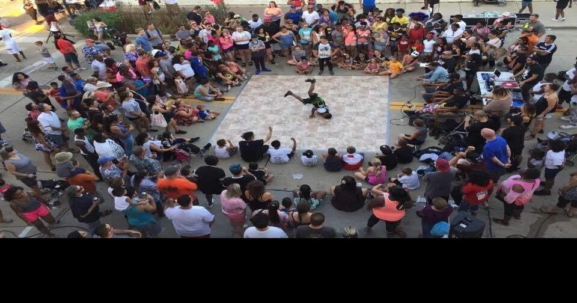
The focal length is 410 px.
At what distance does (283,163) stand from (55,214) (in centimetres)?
445

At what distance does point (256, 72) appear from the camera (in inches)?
512

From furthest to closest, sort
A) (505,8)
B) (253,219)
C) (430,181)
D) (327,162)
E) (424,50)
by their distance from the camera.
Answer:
(505,8), (424,50), (327,162), (430,181), (253,219)

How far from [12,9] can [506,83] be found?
74.2 feet

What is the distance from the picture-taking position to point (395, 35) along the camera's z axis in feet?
41.7

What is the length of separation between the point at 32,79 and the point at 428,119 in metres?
12.1

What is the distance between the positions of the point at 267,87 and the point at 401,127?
4.34 meters

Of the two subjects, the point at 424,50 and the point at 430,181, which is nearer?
the point at 430,181

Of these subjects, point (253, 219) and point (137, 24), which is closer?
point (253, 219)

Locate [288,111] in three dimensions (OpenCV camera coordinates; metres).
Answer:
(-0.01, -1.06, 10.79)

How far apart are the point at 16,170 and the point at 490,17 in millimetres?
14353

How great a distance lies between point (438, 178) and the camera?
6441 millimetres

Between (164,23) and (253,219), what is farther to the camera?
(164,23)

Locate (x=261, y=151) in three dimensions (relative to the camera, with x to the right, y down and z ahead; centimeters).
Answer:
(-58, 1, 858)

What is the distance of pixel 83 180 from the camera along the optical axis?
711 centimetres

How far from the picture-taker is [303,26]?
13195mm

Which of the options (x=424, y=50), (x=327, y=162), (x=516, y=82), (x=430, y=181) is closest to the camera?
(x=430, y=181)

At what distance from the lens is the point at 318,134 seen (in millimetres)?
9672

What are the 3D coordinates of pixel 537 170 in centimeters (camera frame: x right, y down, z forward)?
(366, 28, 597)

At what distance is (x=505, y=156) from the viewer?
270 inches

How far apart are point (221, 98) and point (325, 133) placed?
351 cm

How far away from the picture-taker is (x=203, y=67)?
11914mm

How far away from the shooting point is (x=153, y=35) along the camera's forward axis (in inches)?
522
